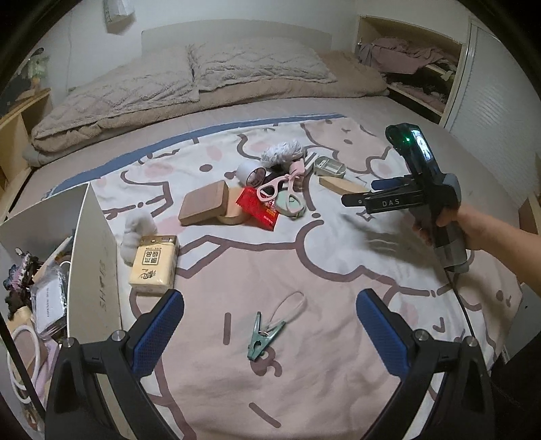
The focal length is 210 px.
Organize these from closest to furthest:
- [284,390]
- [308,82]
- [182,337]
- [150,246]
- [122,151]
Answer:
[284,390] → [182,337] → [150,246] → [122,151] → [308,82]

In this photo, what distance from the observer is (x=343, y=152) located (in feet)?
1.398

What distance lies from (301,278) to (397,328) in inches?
6.66

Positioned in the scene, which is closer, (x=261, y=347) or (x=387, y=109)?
(x=261, y=347)

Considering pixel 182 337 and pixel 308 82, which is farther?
pixel 308 82

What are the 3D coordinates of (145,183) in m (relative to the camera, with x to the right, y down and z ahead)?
(-0.231, -0.091, 0.333)

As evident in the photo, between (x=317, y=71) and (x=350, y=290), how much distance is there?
38.30 inches

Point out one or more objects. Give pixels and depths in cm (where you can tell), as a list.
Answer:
- tissue pack (154, 264): 21.1 cm
- green clothes clip (264, 335): 19.2 cm
- open white shoe box (91, 257): 15.5 cm
- wardrobe (490, 95)

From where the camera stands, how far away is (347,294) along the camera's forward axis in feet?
0.725

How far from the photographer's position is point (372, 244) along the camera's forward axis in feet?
0.889

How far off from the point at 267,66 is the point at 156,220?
775mm

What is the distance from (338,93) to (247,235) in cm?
92.2

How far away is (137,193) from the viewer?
0.317 m

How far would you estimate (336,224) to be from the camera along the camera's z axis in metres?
0.293

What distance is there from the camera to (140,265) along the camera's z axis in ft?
0.681

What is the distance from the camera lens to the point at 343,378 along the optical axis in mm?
161

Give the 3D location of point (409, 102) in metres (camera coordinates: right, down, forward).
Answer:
(0.867, -0.801, 0.867)

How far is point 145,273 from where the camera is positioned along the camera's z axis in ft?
0.662
